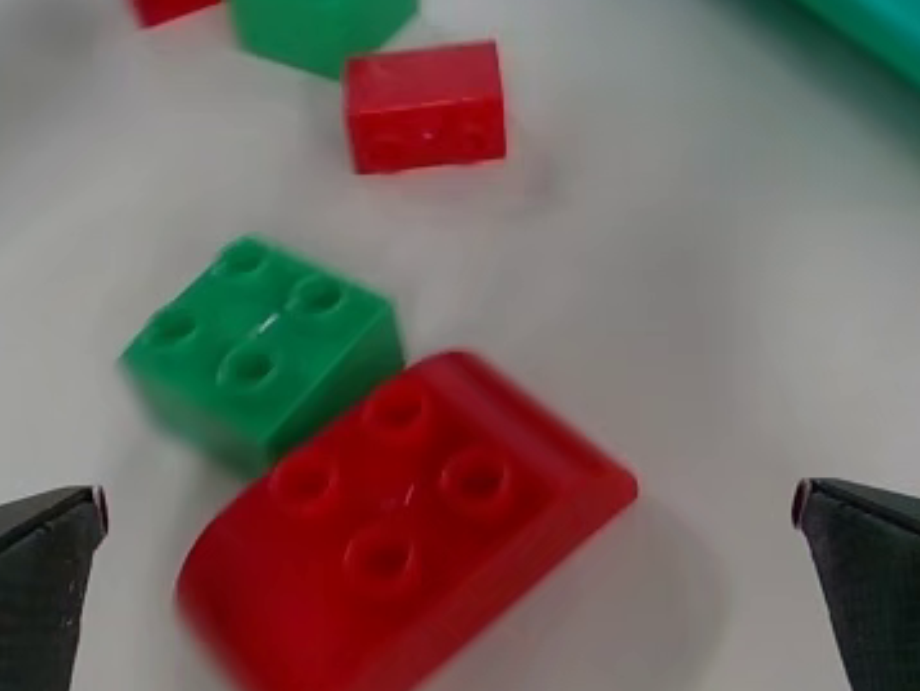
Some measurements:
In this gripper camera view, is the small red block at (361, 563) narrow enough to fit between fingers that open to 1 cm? no
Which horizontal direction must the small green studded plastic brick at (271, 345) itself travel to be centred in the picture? right
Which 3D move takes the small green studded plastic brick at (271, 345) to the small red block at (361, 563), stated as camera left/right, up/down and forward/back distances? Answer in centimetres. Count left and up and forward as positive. [-1.5, -3.0, -2.5]
